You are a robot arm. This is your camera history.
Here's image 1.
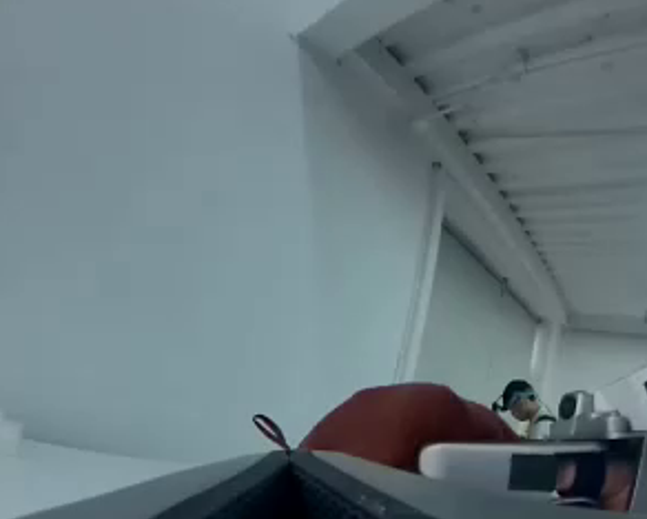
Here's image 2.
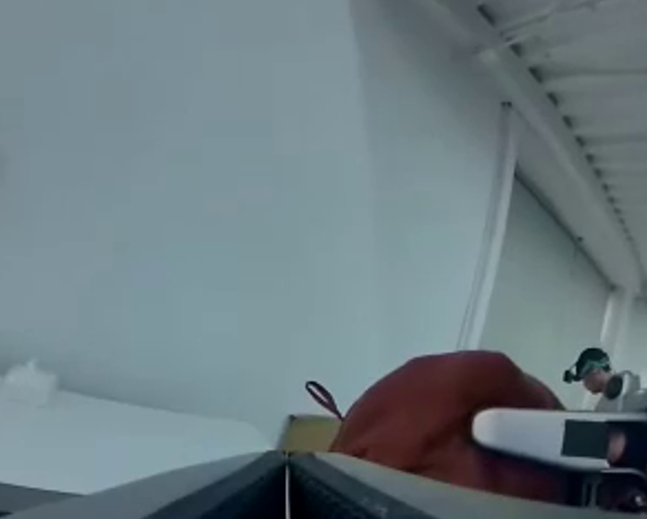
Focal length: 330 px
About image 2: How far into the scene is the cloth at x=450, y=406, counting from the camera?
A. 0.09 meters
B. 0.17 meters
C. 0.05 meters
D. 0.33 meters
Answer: B
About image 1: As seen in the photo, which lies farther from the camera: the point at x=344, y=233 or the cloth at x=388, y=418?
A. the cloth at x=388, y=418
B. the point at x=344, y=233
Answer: B
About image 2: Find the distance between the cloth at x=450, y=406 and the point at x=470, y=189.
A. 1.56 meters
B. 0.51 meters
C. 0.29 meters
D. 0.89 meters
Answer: A
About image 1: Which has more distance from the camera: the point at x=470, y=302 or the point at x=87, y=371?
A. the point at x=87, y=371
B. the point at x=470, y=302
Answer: B
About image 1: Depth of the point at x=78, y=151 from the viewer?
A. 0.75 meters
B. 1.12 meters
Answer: A
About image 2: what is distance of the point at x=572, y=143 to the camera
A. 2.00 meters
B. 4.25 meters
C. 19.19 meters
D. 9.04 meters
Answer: A
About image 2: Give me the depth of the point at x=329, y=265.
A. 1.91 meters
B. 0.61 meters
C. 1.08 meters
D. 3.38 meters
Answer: C
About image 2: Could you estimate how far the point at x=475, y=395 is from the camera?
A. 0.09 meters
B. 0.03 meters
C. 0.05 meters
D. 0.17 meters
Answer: D
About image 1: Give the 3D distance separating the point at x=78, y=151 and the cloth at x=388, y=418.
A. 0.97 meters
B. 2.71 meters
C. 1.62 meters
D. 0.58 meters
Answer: A
